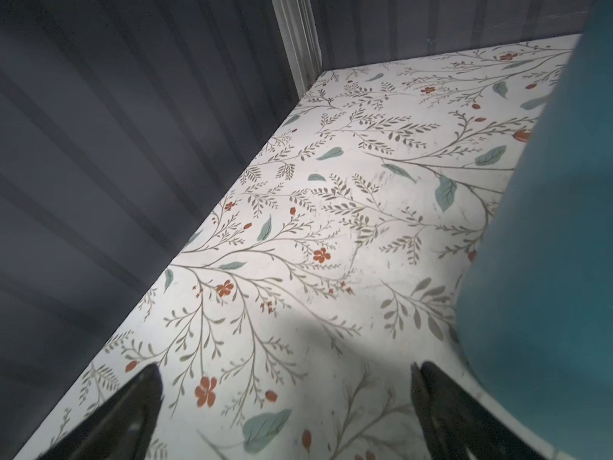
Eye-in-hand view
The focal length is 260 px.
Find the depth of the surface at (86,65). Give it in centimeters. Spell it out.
twenty-three centimetres
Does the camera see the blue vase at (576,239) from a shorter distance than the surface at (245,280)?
yes
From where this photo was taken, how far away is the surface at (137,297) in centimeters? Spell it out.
thirty centimetres
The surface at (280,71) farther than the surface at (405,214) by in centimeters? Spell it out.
twenty-four centimetres
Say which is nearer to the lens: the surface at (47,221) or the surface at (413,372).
the surface at (413,372)
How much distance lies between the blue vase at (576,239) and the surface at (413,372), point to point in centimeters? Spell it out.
six centimetres
